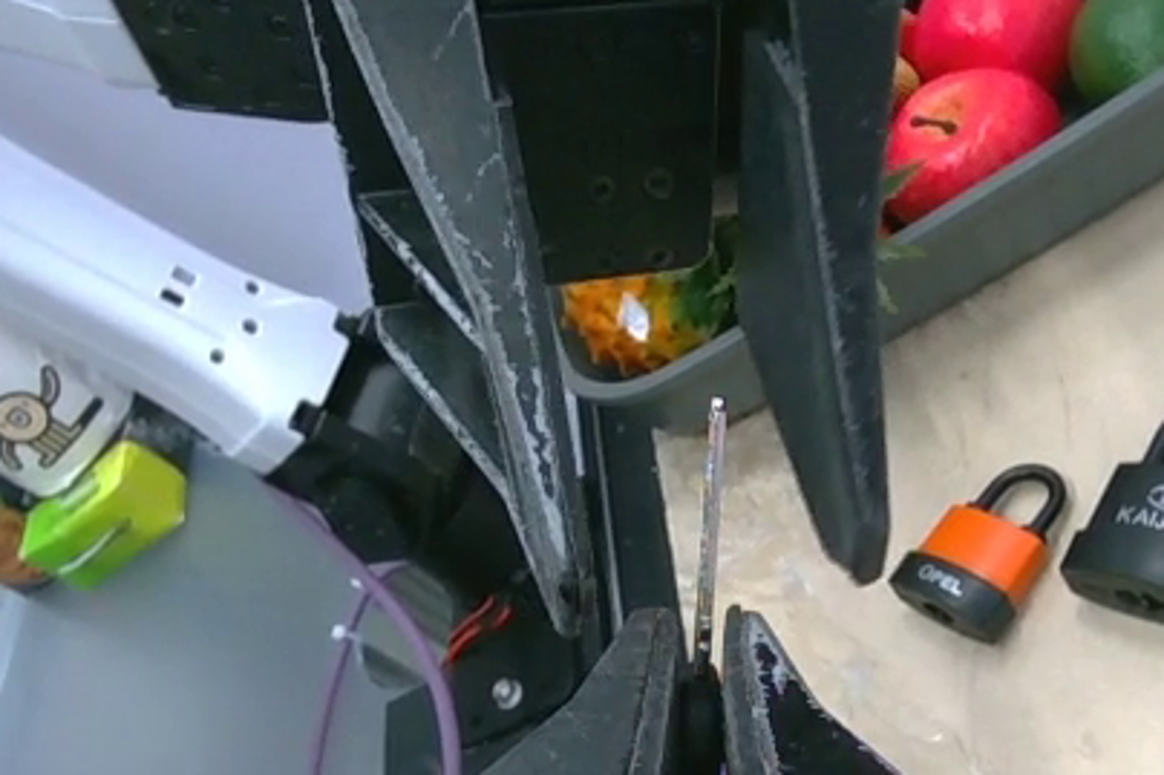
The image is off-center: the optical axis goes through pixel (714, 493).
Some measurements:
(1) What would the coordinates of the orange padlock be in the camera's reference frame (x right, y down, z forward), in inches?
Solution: [3.7, 1.1, 16.1]
